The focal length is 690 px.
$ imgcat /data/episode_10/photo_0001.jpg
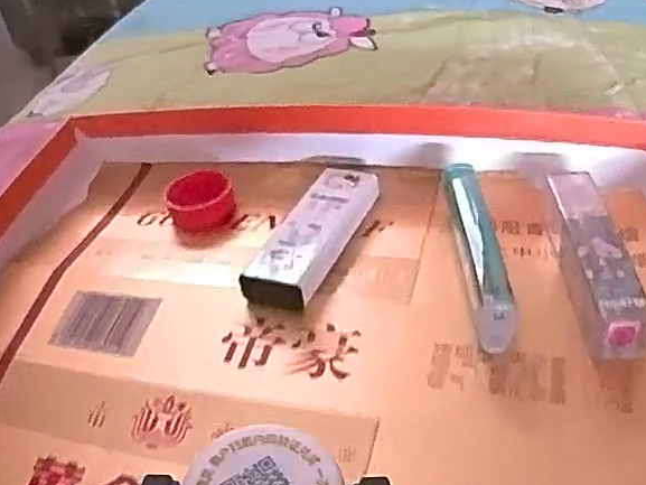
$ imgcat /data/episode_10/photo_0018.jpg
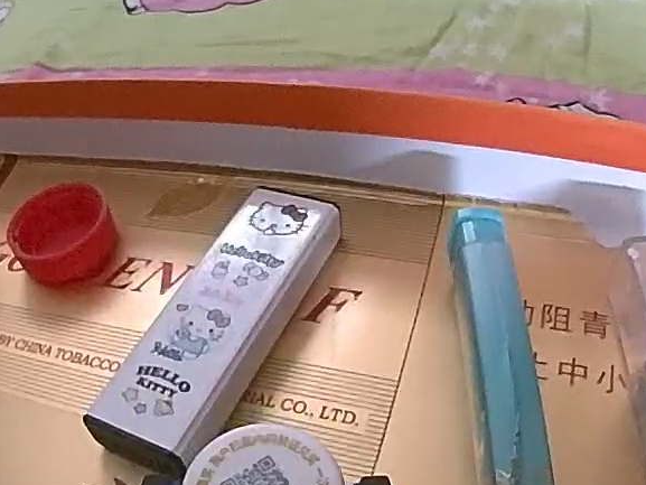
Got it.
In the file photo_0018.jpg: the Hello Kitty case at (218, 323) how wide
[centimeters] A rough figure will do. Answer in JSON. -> {"value_cm": 3}
